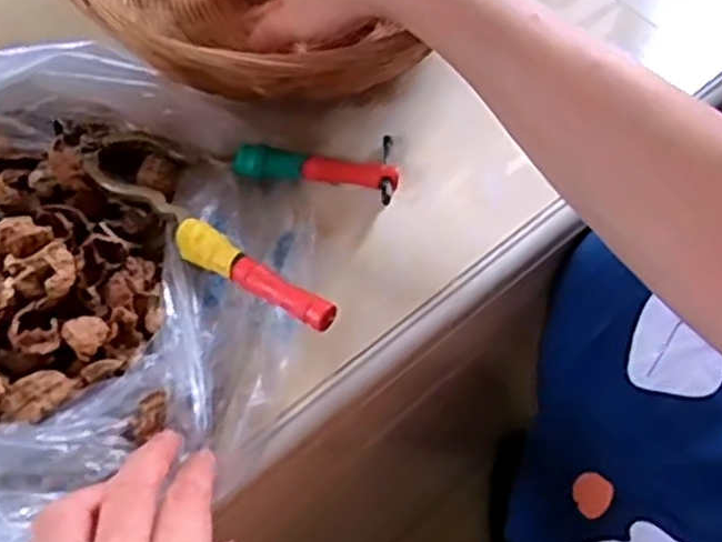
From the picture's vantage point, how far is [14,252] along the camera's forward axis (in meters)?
0.373

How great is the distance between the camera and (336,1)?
39.0 centimetres

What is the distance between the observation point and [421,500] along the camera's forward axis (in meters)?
0.856

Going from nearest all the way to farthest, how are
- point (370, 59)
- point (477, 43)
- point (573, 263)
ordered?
point (477, 43) < point (370, 59) < point (573, 263)

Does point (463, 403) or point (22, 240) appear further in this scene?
point (463, 403)

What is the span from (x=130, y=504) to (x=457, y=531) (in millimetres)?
603

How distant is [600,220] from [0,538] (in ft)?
0.895

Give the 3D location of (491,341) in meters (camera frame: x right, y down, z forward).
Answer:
(0.138, 0.073, 0.853)

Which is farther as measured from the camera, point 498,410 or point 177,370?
point 498,410

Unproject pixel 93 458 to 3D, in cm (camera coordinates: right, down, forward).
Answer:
(-10.8, 7.5, 34.8)

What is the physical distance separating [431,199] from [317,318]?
0.119 metres

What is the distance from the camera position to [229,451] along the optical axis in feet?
1.175

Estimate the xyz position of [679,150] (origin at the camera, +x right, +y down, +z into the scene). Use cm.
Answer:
(12.6, -4.8, 31.1)

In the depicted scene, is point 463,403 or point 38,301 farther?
point 463,403

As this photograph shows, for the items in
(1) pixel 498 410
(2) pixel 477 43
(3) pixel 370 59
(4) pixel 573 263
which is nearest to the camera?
(2) pixel 477 43

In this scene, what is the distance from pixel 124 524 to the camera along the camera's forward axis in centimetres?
30.1

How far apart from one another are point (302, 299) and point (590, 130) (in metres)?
0.145

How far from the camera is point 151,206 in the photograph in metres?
0.406

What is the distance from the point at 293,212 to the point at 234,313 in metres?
0.069

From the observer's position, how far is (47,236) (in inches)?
14.87

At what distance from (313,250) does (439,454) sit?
501mm

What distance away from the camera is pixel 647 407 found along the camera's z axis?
1.322 ft

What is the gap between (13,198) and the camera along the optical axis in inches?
15.78
